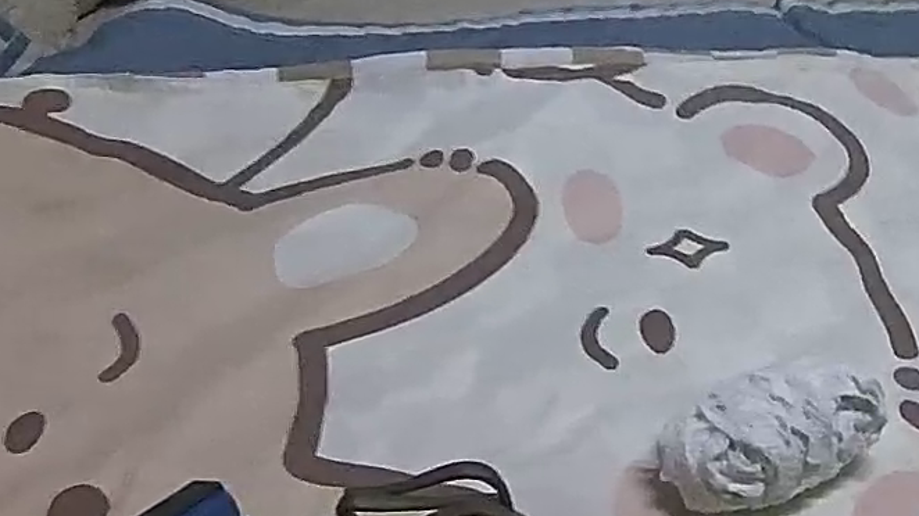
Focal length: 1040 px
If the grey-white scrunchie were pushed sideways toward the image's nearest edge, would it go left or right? right
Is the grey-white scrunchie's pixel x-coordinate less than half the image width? no
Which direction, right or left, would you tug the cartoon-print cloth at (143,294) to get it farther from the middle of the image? left
